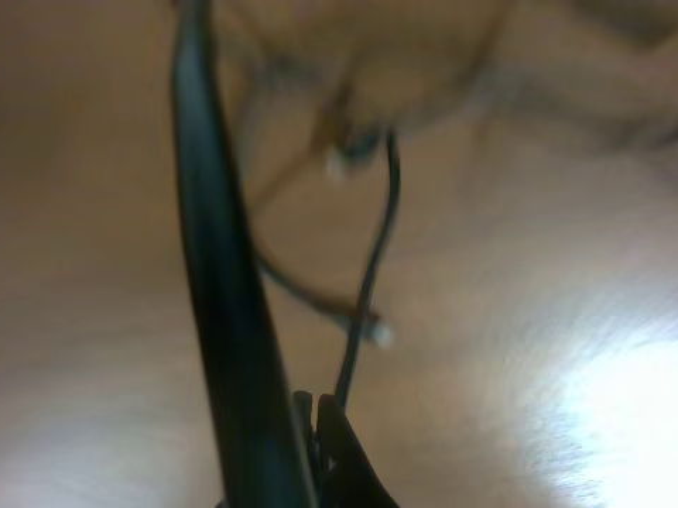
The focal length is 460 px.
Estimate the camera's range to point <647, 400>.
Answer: Roughly 27.2 cm
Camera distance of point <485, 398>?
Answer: Roughly 27.5 cm
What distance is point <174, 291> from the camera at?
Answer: Roughly 27.3 cm
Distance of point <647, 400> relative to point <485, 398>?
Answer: Roughly 9.4 cm
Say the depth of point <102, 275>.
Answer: Roughly 27.4 cm
